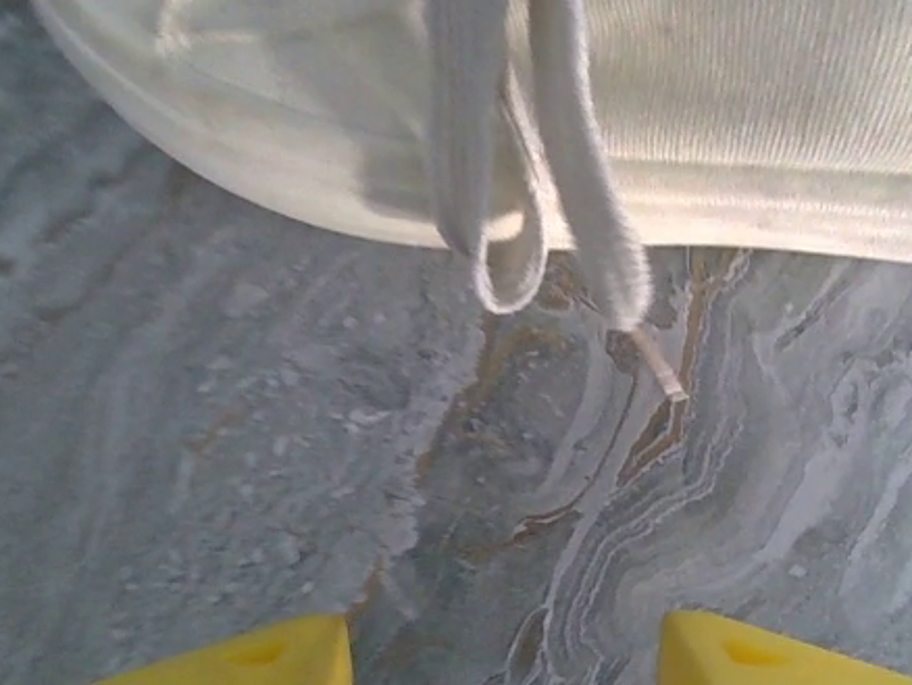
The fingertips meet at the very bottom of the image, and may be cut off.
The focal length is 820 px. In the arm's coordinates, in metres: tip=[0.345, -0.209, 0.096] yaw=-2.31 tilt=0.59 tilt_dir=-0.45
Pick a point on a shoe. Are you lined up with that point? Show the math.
Shoe: at (502, 55)
Spot straight below the gripper: (573, 564)
Error right in the image ≈ -0.001 m
Error up in the image ≈ 0.076 m
Image right, in the arm's axes = (cos(yaw), sin(yaw)) = (cos(-2.31), sin(-2.31)) = (-0.674, -0.739)
Image up, in the arm's axes = (-sin(yaw), cos(yaw)) = (0.739, -0.674)
Move = error right · image right + error up · image up = -0.001 · (-0.674, -0.739) + 0.076 · (0.739, -0.674) = (0.057, -0.050) m
Target = tip + move = (0.345, -0.209) + (0.057, -0.050) = (0.402, -0.259) m
Length of the move = √(0.057² + (-0.050)²) = 0.076 m
Lined up (within 0.02 m)? 0.076 ≥ 0.02, so no
